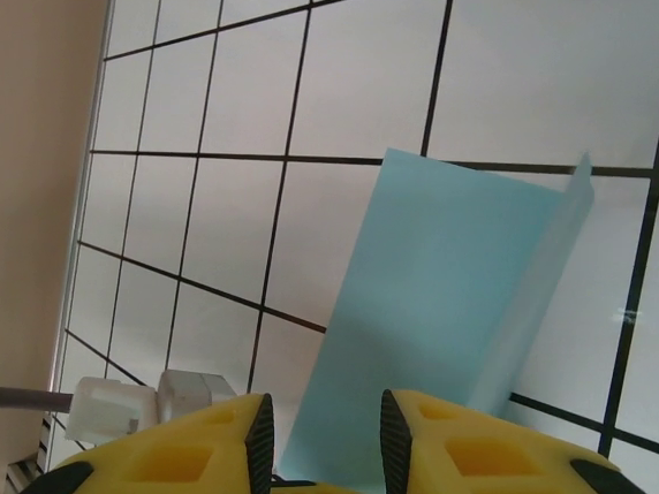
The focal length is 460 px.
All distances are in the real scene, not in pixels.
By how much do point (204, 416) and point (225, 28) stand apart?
0.345 metres

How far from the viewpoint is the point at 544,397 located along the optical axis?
0.192 meters

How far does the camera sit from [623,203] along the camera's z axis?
0.179m

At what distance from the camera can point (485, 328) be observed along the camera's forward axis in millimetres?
209

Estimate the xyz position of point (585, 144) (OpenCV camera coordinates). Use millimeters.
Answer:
(105, -42, 189)

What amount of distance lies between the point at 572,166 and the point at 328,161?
0.133 meters

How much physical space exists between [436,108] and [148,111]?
29.6 cm

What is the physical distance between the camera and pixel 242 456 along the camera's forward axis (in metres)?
0.069

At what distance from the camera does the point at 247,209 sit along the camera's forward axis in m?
0.319

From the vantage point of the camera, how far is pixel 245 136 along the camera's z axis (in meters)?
0.325

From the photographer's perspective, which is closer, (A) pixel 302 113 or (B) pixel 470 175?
(B) pixel 470 175

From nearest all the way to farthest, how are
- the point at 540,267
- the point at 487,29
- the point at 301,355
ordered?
the point at 540,267 → the point at 487,29 → the point at 301,355

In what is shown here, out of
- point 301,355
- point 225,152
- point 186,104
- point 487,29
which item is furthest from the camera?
point 186,104

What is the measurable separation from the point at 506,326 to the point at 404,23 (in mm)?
167

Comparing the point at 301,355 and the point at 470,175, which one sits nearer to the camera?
the point at 470,175

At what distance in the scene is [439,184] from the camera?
229 mm

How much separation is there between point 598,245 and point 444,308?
72 mm

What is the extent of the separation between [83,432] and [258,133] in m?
0.226

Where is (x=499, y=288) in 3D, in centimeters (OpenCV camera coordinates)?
(7.6, 1.9, 20.6)

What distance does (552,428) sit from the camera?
0.189m

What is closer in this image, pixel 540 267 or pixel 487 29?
pixel 540 267

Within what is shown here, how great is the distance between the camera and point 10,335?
0.552 metres

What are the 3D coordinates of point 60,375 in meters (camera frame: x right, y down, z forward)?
(-0.304, 0.145, 0.501)
